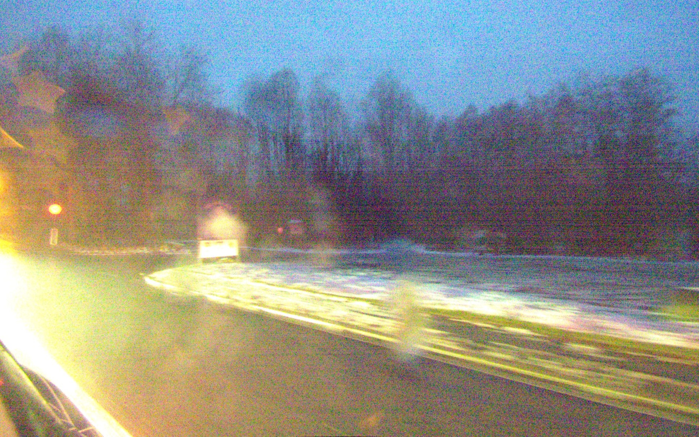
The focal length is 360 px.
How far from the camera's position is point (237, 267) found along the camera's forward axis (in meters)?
13.8

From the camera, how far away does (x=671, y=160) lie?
33.4 metres

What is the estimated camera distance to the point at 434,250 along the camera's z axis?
36.5 meters

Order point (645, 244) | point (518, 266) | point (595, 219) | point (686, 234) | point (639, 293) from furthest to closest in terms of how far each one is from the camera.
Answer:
point (595, 219)
point (686, 234)
point (645, 244)
point (518, 266)
point (639, 293)

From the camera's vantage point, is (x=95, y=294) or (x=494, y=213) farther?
(x=494, y=213)

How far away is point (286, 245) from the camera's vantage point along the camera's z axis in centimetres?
3346

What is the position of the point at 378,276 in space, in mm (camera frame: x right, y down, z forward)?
(1129, 1909, 11942)

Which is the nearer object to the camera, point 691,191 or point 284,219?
point 284,219

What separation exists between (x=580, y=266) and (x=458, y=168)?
93.0 feet

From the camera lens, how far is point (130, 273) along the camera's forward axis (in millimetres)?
12410

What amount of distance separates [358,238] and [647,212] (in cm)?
3512

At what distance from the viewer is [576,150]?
38978 mm

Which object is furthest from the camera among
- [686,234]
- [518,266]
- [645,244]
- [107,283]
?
[686,234]

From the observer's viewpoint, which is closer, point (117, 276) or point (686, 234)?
point (117, 276)

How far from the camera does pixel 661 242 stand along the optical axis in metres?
24.6

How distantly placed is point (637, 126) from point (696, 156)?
8190 millimetres

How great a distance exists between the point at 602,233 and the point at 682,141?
44.7 feet

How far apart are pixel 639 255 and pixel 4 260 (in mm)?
37322

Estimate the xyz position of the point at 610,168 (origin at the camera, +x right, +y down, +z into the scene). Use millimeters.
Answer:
(24418, -4387, 33278)

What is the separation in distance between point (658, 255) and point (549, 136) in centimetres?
1419

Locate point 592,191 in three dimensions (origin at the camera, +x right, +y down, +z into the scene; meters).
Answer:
(26.62, -2.65, 38.90)

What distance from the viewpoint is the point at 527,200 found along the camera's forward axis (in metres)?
45.5

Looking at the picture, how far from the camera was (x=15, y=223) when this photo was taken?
42.2 m
